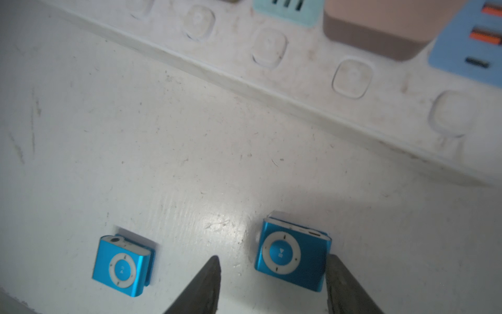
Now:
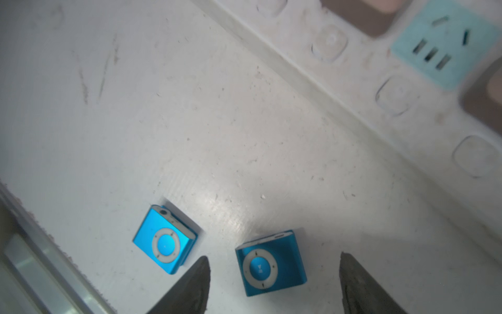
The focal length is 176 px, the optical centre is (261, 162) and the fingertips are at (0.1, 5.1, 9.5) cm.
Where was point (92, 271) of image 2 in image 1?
out of view
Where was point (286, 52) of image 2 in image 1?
[165, 45]
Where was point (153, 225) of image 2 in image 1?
[106, 256]
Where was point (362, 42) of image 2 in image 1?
[227, 10]
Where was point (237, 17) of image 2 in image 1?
[119, 31]
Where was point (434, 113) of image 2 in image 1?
[305, 52]
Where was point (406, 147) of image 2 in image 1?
[290, 93]
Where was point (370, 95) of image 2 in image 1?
[246, 57]
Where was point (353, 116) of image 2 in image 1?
[241, 82]
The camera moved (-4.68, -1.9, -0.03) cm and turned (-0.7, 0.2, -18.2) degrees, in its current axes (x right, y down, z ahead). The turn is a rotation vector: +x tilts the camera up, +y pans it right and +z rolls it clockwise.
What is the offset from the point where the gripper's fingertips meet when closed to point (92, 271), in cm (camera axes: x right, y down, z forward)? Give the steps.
Same point in image 1: out of view, so can't triangulate
Depth ≈ 14.4 cm
Right of the camera ≈ -14.0 cm
Down from the camera ≈ 8.3 cm
From the fingertips = (right, down, depth) - fingertips = (-14.0, 8.3, 14.4) - (0.1, 5.1, 9.5) = (-14.1, 3.2, 4.9) cm
Between the fingers? no
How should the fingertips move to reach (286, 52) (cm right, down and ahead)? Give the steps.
Same point in image 1: (165, 45)
Lens distortion: small
Without the rotation = (165, 45) rotated by (0.7, -0.2, 18.2) degrees = (205, 17)
Shift in x = 205 - 286 = -81 px
Pixels from centre = 205 - 261 = -56 px
Depth = (focal length · move right - pixels from centre · move ahead) / shift = (176 · (-4.68) - (-56) · (-0.03)) / (-81) = (-823.68 - 1.68) / (-81) = -825.36 / (-81) = 10.2 cm
Right of the camera ≈ 1.4 cm
Down from the camera ≈ -6.0 cm
From the fingertips = (right, down, depth) - fingertips = (1.4, -6.0, 10.2) - (0.1, 5.1, 9.5) = (1.3, -11.1, 0.7) cm
Between the fingers? no
